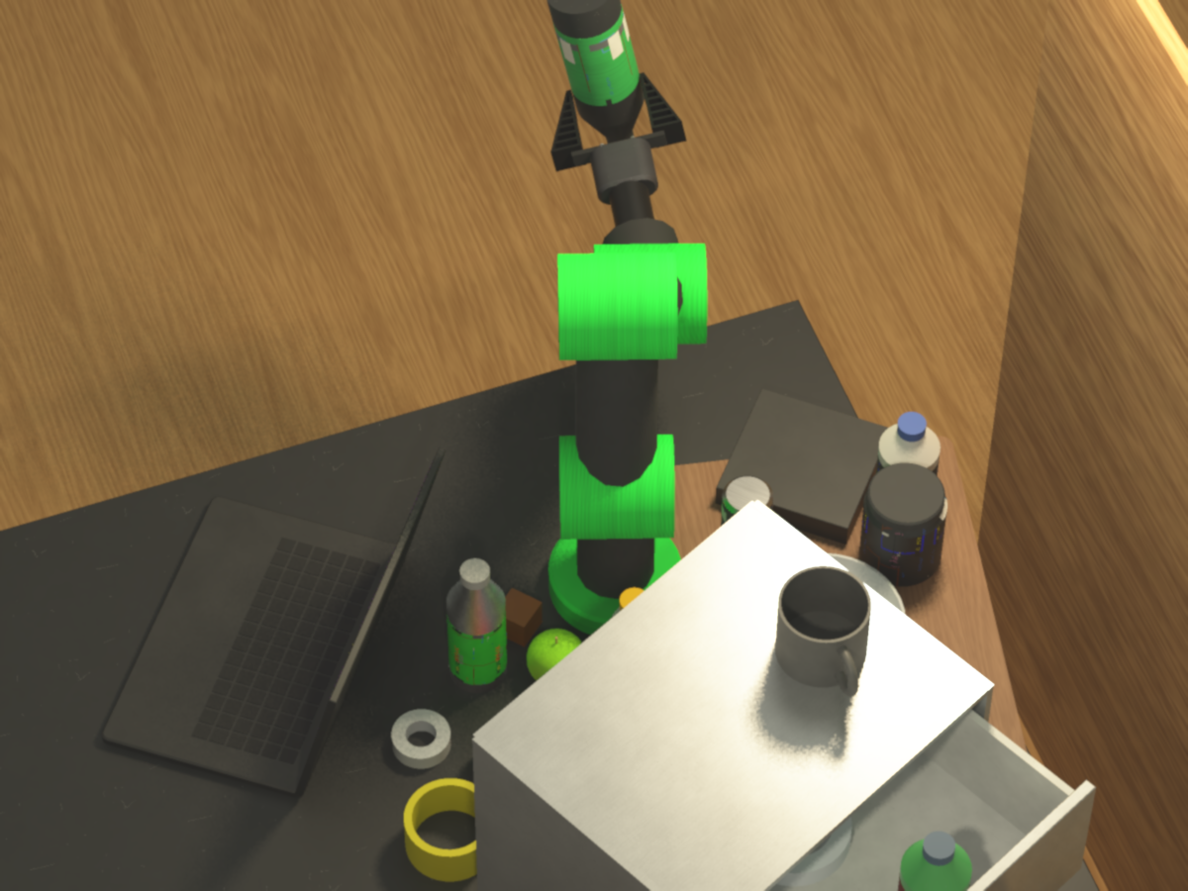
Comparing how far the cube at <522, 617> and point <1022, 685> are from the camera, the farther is point <1022, 685>.
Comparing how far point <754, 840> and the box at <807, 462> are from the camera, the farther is the box at <807, 462>.
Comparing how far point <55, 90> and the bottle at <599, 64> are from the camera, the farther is point <55, 90>.
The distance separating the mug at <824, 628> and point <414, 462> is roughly 69 cm.
